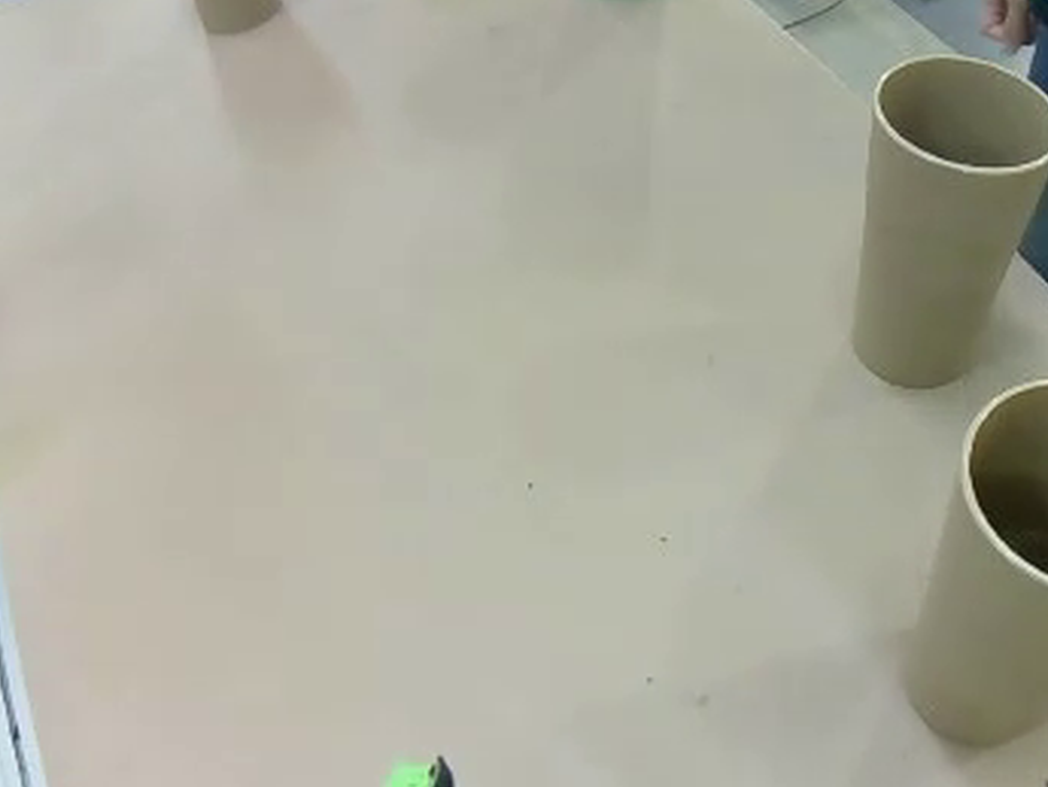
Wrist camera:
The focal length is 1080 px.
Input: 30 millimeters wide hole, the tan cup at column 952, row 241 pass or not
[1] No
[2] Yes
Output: [1]
